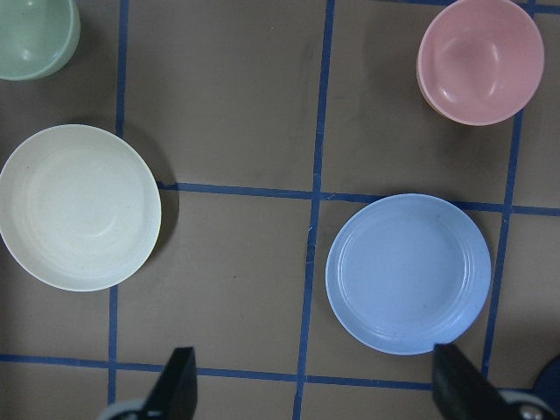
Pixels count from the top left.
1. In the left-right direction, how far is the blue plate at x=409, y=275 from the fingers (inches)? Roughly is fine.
Roughly 6in to the right.
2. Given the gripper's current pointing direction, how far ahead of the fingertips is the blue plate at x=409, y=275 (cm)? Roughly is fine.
Approximately 35cm.
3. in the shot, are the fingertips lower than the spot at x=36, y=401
No.
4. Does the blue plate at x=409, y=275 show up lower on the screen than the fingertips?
No.
